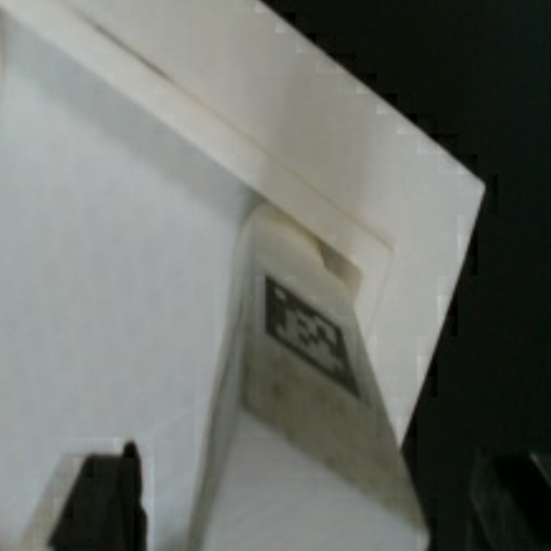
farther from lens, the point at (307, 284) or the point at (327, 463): The point at (307, 284).
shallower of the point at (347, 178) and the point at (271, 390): The point at (271, 390).
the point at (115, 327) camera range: 5.9 in.
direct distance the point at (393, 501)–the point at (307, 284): 1.8 in.
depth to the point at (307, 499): 2.5 in.
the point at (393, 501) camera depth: 2.6 in.
